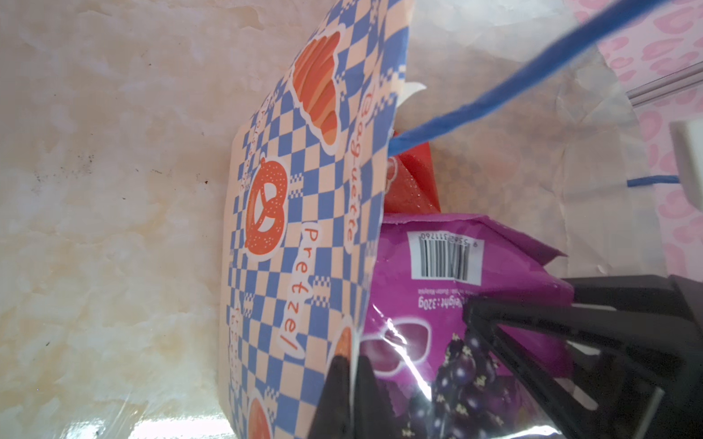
what depth is pixel (x=702, y=90) at roughly 637mm
Compare pixel (x=283, y=86) with pixel (x=663, y=93): which one is closer to the camera? pixel (x=283, y=86)
Roughly how far is pixel (x=128, y=78) from pixel (x=663, y=93) in the actual scene? roughly 1029mm
I want the one farther from the camera, pixel (x=362, y=207) or pixel (x=77, y=129). pixel (x=77, y=129)
